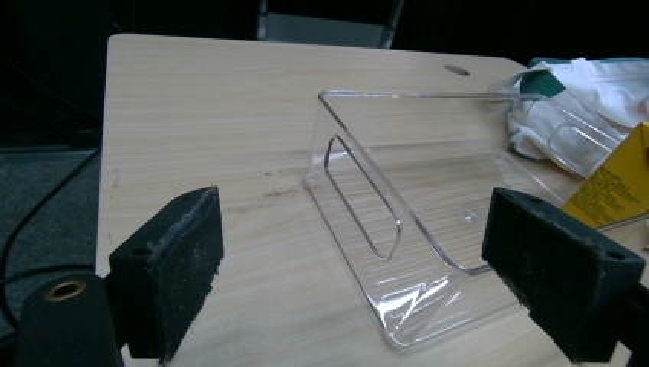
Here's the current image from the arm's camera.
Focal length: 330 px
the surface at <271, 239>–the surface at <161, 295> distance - 17.1 cm
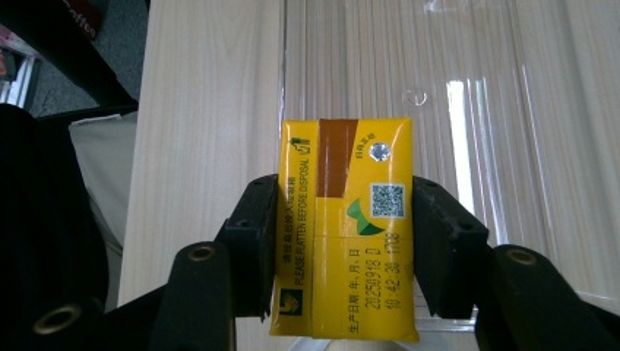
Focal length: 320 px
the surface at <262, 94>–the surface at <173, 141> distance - 7.1 cm
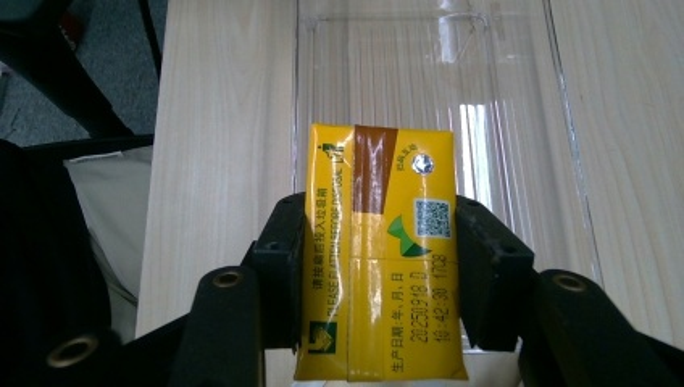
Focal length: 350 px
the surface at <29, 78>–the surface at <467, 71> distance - 45.9 cm
